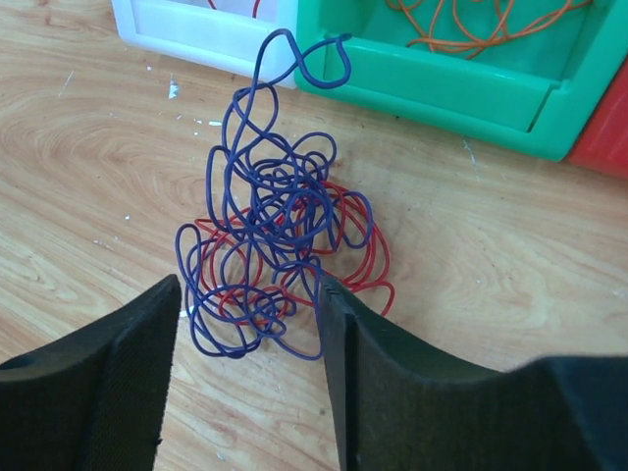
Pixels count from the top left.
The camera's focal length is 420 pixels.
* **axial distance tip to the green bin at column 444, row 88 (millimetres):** 75
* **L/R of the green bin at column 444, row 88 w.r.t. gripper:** right
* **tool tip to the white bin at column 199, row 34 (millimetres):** 147
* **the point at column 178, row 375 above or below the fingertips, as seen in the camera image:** below
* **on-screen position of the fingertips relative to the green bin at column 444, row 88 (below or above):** below
